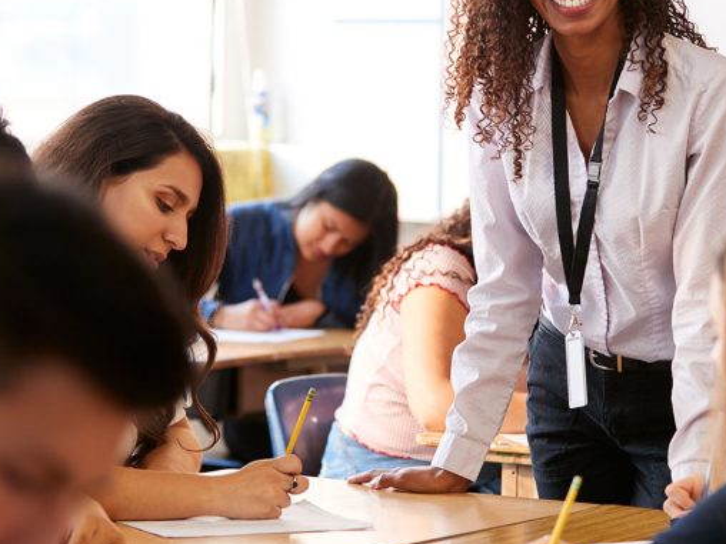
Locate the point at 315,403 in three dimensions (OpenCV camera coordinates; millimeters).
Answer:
(-110, 302, 3932)

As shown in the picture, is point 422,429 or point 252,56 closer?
point 422,429

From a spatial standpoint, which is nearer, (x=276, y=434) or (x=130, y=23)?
(x=276, y=434)

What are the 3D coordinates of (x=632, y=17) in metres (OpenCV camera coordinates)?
(0.45, -0.43, 2.83)

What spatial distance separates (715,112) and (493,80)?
391mm

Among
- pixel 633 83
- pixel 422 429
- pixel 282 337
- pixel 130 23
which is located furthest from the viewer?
pixel 130 23

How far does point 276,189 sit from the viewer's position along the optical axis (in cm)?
683

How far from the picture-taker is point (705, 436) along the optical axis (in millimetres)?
2527

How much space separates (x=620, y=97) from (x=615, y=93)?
0.05ft

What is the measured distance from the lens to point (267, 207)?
5589mm

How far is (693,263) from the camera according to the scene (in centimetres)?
265

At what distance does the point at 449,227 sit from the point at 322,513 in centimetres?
120

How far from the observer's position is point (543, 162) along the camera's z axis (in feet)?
9.24

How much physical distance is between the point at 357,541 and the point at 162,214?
57 cm

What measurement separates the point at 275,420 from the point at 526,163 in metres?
1.12

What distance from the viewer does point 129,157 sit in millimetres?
2575

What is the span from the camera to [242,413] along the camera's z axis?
5.27 meters

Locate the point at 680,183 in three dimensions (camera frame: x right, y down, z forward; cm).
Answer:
(51, -14, 270)

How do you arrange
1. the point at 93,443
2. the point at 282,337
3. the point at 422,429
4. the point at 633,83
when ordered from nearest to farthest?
1. the point at 93,443
2. the point at 633,83
3. the point at 422,429
4. the point at 282,337

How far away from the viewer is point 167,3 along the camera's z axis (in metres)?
6.74

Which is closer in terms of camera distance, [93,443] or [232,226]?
[93,443]

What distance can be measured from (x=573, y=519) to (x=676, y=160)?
1.93ft

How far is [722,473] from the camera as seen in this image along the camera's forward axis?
6.19ft
